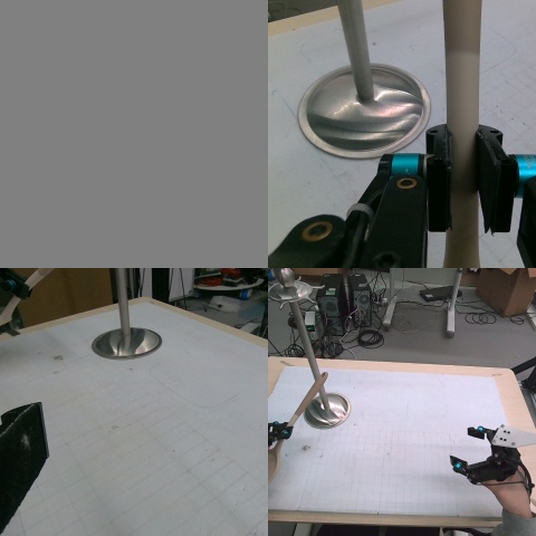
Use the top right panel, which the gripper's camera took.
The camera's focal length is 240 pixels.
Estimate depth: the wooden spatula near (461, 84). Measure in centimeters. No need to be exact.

9 cm.

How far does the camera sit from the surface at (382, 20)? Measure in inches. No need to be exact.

16 in.

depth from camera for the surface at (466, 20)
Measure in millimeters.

83 mm.

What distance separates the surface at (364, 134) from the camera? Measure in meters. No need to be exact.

0.26 m.

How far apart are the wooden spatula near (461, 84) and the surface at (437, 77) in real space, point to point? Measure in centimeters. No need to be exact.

24 cm.

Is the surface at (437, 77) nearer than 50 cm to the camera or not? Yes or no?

Yes.

